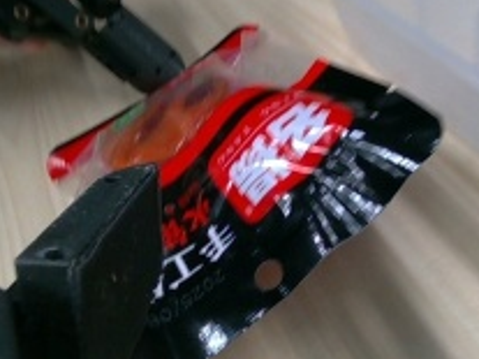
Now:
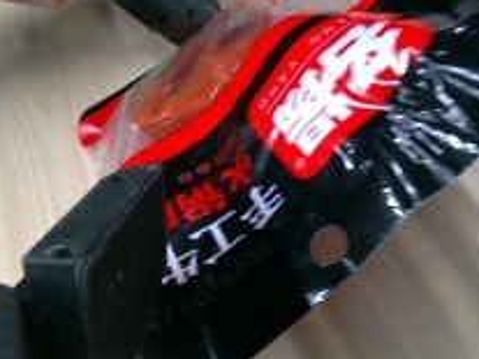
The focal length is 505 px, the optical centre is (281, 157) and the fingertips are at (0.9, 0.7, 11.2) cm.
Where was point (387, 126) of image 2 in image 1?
[317, 185]
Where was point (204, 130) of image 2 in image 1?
[171, 177]
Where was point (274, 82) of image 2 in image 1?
[231, 142]
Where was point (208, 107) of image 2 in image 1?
[174, 157]
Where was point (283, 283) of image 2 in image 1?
[232, 304]
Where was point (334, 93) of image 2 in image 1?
[278, 156]
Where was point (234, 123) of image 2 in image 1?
[196, 174]
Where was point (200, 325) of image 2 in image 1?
[165, 336]
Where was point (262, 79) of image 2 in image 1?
[221, 139]
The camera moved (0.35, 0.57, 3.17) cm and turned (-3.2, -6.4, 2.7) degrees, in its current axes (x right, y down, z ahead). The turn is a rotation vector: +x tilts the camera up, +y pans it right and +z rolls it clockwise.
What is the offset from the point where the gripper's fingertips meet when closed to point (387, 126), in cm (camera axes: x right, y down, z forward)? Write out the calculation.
Match in image 1: (317, 185)
Lens distortion: small
Corrected for the turn = (317, 185) rotated by (3.2, 6.4, -2.7) degrees = (375, 154)
Shift in y = 154 - 126 = 28 px
Pixels from centre = 154 - 157 = -3 px
Depth = (focal length × move down - pixels from centre × move ahead) / shift = (505 × 0.57 - (-3) × 3.17) / 28 = (287.85 - (-9.51)) / 28 = 297.36 / 28 = 10.6 cm
Right of the camera = (x - centre x) × depth / focal length = (387 - 281) × 10.6 / 505 = 2.2 cm
Down from the camera = (y - centre y) × depth / focal length = (126 - 157) × 10.6 / 505 = -0.7 cm
From the fingertips = (right, down, depth) - fingertips = (2.2, -0.7, 10.6) - (0.9, 0.7, 11.2) = (1.3, -1.4, -0.6) cm
Between the fingers? maybe
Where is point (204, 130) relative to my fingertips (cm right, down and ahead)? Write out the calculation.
Match in image 1: (171, 177)
Lens distortion: small
Corrected for the turn = (171, 177) rotated by (3.2, 6.4, -2.7) degrees = (229, 152)
Shift in x = 229 - 204 = 25 px
Pixels from centre = 229 - 281 = -52 px
Depth = (focal length × move right - pixels from centre × move ahead) / shift = (505 × 0.35 - (-52) × 3.17) / 25 = (176.75 - (-164.84)) / 25 = 341.59 / 25 = 13.7 cm
Right of the camera = (x - centre x) × depth / focal length = (204 - 281) × 13.7 / 505 = -2.1 cm
Down from the camera = (y - centre y) × depth / focal length = (130 - 157) × 13.7 / 505 = -0.7 cm
From the fingertips = (right, down, depth) - fingertips = (-2.1, -0.7, 13.7) - (0.9, 0.7, 11.2) = (-3.0, -1.4, 2.5) cm
Between the fingers? no
